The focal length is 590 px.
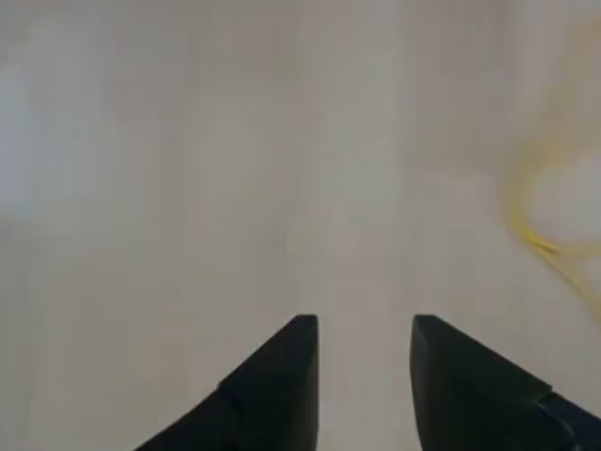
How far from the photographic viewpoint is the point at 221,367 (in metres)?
0.26

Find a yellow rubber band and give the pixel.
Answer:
[549,248]

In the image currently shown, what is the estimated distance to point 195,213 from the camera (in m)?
0.27

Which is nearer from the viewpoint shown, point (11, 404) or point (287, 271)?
point (287, 271)

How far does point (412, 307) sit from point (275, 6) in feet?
0.49

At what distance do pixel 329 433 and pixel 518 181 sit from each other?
0.413 ft

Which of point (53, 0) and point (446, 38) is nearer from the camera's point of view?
point (446, 38)

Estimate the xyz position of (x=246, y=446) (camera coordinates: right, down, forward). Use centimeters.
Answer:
(-0.6, 2.3, 6.0)

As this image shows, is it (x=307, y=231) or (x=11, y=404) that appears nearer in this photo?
(x=307, y=231)

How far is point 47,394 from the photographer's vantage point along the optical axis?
0.29 meters

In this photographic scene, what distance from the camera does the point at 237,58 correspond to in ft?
0.91

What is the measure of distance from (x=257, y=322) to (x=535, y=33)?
0.537 ft

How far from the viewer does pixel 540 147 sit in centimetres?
22.2

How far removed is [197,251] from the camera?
270 mm

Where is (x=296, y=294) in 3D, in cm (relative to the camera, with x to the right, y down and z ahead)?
(-0.1, 3.0, 25.0)

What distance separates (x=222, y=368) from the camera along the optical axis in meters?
0.26

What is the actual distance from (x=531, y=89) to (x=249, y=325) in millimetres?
151

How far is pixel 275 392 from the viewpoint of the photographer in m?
0.07
